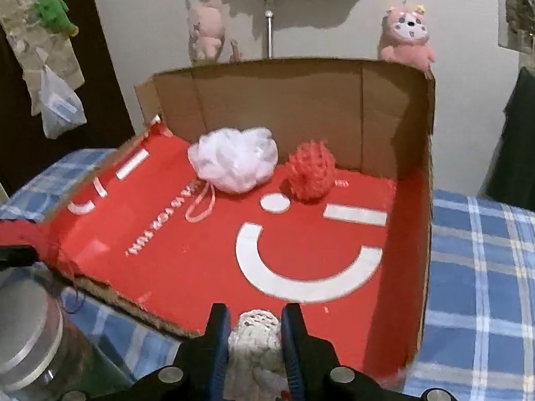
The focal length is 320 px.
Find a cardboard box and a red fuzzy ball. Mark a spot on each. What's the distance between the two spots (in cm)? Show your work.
Cardboard box: pixel (372, 110), depth ~ 30.5 cm
Red fuzzy ball: pixel (311, 169), depth ~ 30.1 cm
Offset across the image ~ 9.8 cm
Depth offset = 30.5 - 30.1 = 0.4 cm
Total distance = sqrt(offset across the image**2 + depth offset**2) = sqrt(9.8**2 + 0.4**2) = 9.8 cm
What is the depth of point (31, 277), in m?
0.31
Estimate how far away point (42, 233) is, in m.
0.23
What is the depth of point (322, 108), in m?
0.33
